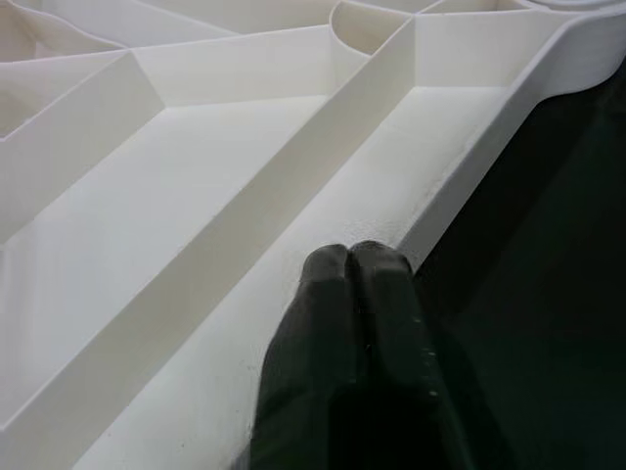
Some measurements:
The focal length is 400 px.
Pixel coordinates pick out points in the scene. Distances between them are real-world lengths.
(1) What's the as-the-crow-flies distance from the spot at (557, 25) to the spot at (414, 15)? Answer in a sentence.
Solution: From the spot at (557, 25) to the spot at (414, 15) it is 51 millimeters.
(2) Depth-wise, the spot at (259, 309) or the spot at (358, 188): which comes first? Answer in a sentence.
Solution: Between the spot at (358, 188) and the spot at (259, 309), the nearer to the camera turns out to be the spot at (259, 309).
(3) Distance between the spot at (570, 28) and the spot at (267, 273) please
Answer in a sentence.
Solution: The estimated distance from the spot at (267, 273) to the spot at (570, 28) is 132 millimeters.
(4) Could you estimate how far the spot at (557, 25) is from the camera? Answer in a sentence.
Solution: Measured from the camera, the spot at (557, 25) is 134 millimeters away.
